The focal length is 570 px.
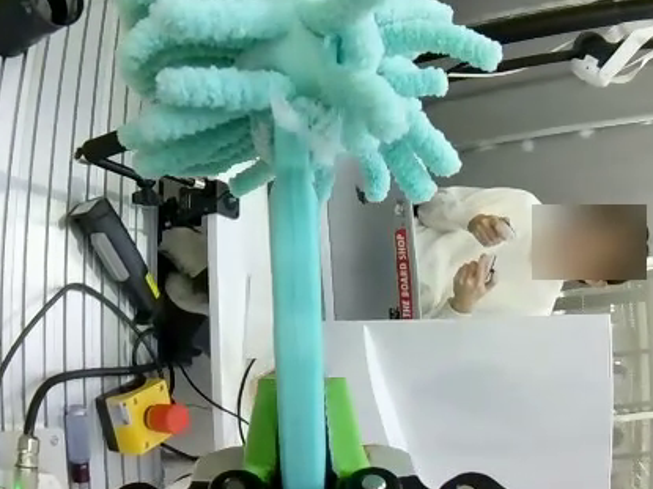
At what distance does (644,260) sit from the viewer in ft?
3.983

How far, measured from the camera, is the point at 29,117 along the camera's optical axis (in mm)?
611

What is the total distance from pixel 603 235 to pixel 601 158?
1.237 meters

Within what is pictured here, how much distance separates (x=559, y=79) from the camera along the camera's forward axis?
245.1 centimetres

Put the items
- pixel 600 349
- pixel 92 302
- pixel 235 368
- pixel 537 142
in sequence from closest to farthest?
pixel 600 349, pixel 92 302, pixel 235 368, pixel 537 142

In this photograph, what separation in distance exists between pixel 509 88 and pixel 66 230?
2.396 meters

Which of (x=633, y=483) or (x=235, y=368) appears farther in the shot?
(x=633, y=483)

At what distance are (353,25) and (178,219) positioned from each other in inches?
28.03

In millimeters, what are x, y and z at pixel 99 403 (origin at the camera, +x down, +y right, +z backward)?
(161, -231, -533)

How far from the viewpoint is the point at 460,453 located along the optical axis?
539 mm

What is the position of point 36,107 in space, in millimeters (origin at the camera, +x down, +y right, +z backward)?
(-172, -351, -621)

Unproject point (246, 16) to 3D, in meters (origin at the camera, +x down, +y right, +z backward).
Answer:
(-0.044, -0.015, -0.104)

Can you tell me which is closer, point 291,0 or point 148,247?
point 291,0

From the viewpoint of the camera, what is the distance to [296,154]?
0.110m

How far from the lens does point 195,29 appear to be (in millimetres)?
101

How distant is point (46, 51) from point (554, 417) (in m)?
0.724

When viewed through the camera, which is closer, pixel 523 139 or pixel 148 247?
pixel 148 247

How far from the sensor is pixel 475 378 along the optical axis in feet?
1.735

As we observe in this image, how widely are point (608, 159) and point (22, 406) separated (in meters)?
2.391

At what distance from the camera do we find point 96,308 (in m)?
0.665

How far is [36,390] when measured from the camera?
0.556m

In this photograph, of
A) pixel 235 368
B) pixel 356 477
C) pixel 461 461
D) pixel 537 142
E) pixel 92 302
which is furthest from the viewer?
pixel 537 142

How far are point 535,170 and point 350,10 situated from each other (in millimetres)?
2539
